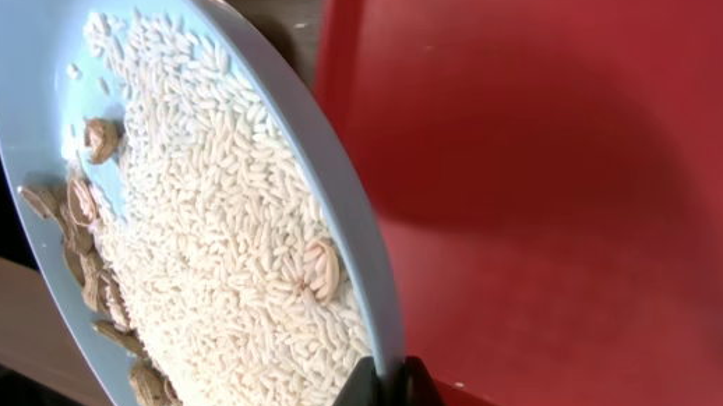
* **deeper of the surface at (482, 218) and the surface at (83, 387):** the surface at (83, 387)
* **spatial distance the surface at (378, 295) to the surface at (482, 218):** 14 cm
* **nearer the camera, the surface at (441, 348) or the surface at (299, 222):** the surface at (299, 222)
